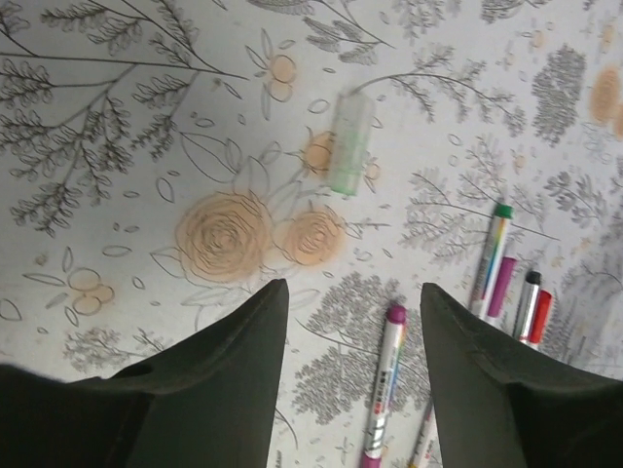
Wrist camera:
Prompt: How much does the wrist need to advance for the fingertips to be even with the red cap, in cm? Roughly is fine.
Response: roughly 9 cm

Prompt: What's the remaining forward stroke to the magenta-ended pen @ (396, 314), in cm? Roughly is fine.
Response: roughly 4 cm

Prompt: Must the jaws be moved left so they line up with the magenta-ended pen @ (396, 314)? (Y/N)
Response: N

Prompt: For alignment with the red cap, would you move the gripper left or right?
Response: right

